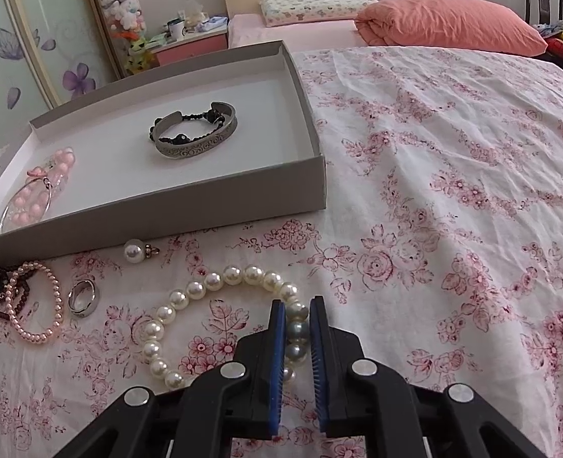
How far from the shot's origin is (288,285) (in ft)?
0.445

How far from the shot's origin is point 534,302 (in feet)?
0.360

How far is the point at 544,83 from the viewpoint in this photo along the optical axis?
257 mm

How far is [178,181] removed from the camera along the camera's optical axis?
0.646 feet

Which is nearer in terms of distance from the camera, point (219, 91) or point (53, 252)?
point (53, 252)

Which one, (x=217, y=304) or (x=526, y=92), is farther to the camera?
(x=526, y=92)

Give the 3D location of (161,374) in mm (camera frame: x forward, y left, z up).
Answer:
(116, 51, -61)

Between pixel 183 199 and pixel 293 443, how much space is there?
0.384 feet

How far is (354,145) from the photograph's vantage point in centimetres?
19.8

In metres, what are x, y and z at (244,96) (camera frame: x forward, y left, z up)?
(0.261, 0.034, 0.117)

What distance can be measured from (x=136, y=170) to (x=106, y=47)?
2215mm

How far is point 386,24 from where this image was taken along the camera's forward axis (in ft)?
2.898

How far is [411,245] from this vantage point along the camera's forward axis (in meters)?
0.143

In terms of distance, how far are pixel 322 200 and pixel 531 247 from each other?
11.8cm

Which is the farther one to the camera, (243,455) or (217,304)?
(217,304)

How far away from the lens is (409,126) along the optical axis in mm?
205

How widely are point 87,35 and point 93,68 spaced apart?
0.246m
